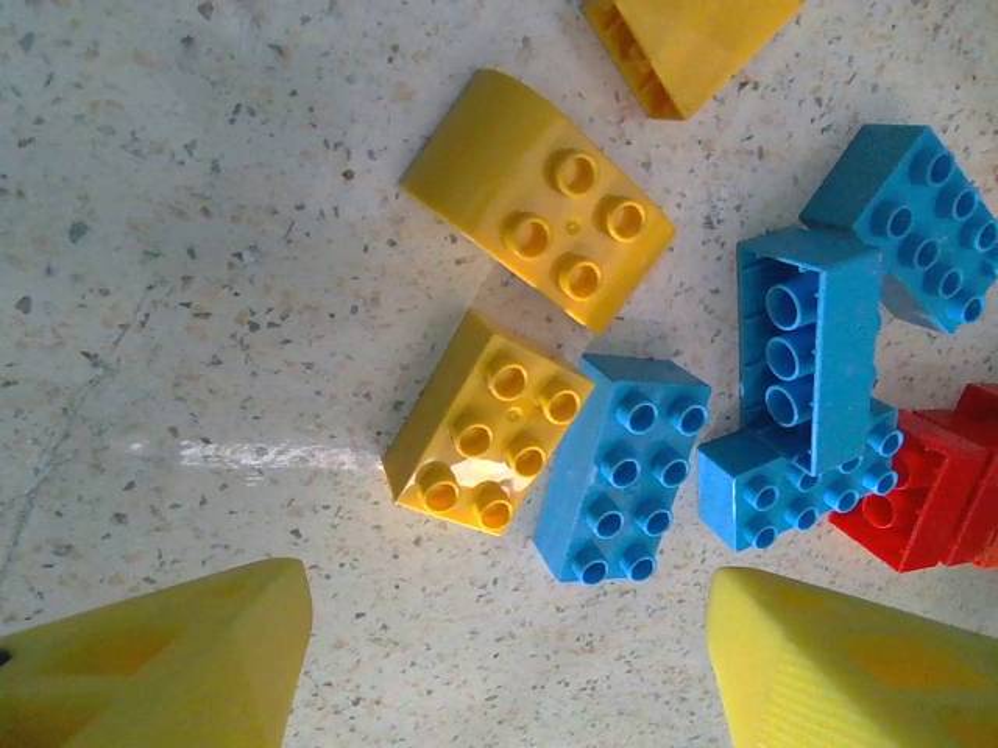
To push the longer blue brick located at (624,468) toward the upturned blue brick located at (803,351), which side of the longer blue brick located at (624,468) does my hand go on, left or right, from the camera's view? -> left
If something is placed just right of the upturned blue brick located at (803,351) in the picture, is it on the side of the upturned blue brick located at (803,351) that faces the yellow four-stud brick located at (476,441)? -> no
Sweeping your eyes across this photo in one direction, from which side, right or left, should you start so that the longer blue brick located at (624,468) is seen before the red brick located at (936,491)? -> left
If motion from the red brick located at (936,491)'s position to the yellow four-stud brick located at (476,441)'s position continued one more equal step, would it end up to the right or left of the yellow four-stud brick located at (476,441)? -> left
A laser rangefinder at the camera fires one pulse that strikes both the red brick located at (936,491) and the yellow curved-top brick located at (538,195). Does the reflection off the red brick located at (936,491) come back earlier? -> no
